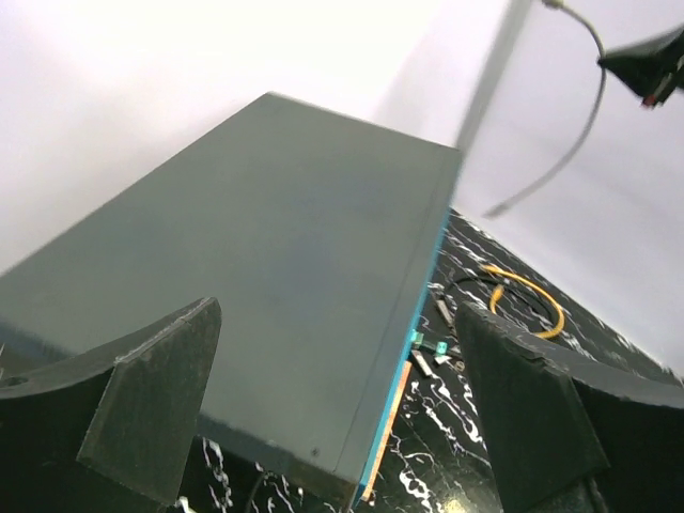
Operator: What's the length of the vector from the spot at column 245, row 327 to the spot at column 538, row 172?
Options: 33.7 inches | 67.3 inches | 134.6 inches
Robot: 33.7 inches
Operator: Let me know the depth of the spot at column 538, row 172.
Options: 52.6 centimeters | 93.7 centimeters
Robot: 93.7 centimeters
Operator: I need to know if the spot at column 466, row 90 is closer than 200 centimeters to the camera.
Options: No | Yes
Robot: Yes
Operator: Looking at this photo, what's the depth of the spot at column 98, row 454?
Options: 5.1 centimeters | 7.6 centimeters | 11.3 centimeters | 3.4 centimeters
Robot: 7.6 centimeters
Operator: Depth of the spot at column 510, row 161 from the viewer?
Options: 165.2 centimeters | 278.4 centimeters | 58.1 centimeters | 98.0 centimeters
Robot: 98.0 centimeters
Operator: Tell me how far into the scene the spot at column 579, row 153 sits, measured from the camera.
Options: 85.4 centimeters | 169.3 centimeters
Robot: 85.4 centimeters
